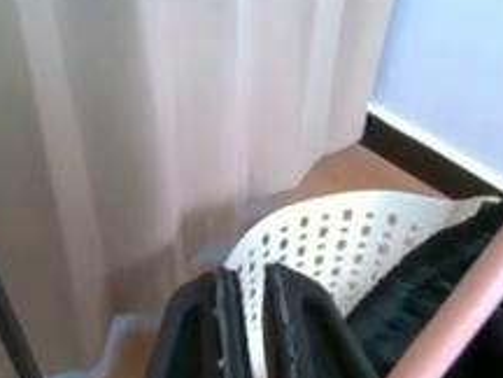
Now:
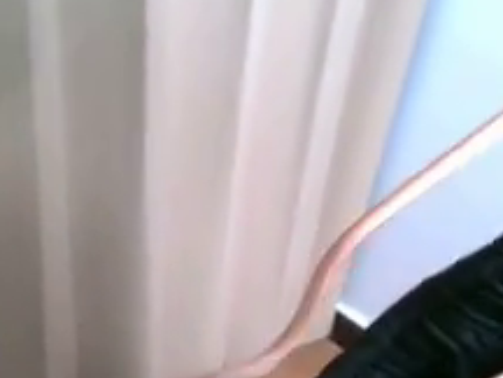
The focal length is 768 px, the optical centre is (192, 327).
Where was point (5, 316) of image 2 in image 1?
[2, 139]
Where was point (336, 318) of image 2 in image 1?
[368, 121]
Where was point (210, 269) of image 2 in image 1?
[223, 72]
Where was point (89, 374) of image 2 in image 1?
[103, 197]
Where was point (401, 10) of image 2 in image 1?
out of view
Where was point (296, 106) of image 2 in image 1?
out of view
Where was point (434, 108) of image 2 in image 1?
out of view
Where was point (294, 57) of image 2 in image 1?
out of view
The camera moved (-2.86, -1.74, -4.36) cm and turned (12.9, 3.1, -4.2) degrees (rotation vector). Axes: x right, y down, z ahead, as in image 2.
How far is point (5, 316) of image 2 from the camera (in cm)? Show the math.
Match in image 1: (2, 139)
Lens distortion: small
Without the rotation = (2, 139) rotated by (-12.9, -3.1, 4.2) degrees = (-28, 299)
Shift in x = -28 - 5 = -33 px
Pixels from centre = -28 - 192 = -220 px
Depth = (focal length × move right - pixels from centre × move ahead) / shift = (768 × (-2.86) - (-220) × (-4.36)) / (-33) = (-2196.48 - 959.2) / (-33) = -3155.68 / (-33) = 95.6 cm
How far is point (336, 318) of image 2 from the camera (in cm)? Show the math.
Match in image 1: (368, 121)
Lens distortion: small
Without the rotation = (368, 121) rotated by (-12.9, -3.1, 4.2) degrees = (328, 311)
Shift in x = 328 - 336 = -8 px, too small to triangulate
Depth ≈ 172.2 cm
